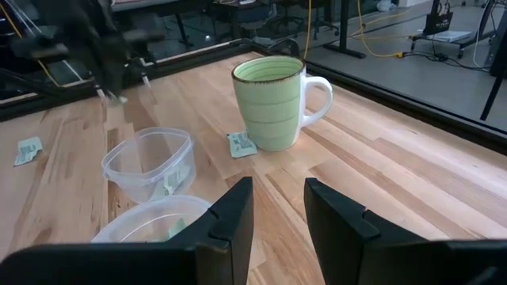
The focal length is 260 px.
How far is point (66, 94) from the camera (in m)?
0.598
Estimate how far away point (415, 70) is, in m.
2.752
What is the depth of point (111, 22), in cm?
33.5
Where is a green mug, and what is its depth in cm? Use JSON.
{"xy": [274, 102], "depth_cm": 28.5}
